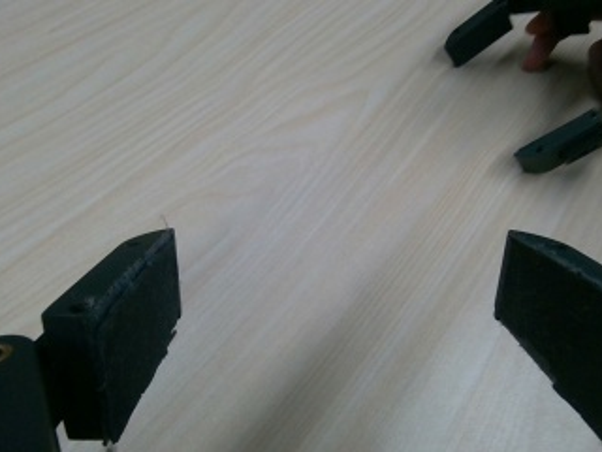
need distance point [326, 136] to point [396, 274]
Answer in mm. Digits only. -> 89
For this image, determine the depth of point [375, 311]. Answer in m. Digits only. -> 0.179
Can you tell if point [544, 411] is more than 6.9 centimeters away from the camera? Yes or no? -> Yes
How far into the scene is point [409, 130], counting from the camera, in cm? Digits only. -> 23.8
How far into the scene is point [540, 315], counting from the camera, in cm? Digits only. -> 8.1
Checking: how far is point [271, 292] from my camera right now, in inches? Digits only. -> 7.1
